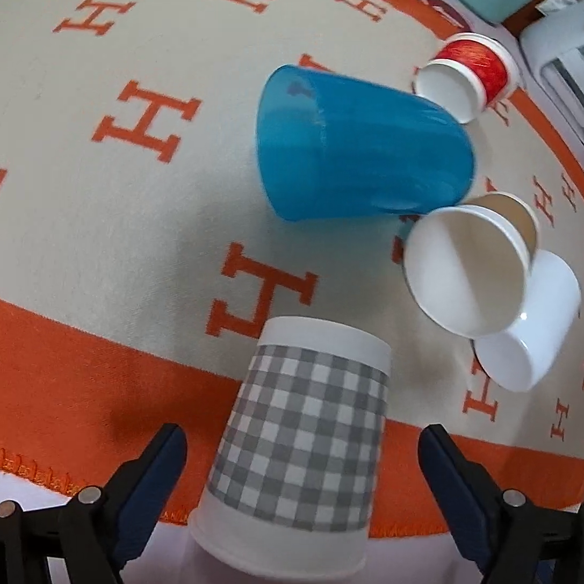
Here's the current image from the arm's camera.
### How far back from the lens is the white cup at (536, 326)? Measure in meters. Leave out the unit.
0.159

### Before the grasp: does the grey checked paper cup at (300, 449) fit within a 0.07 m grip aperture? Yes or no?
yes

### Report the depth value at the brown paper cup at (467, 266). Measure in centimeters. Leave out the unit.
14.7

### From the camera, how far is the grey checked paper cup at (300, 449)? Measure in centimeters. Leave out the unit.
9.5

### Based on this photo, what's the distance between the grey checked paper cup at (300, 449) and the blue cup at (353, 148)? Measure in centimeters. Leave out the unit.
10.4

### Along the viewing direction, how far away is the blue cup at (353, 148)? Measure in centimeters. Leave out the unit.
10.4

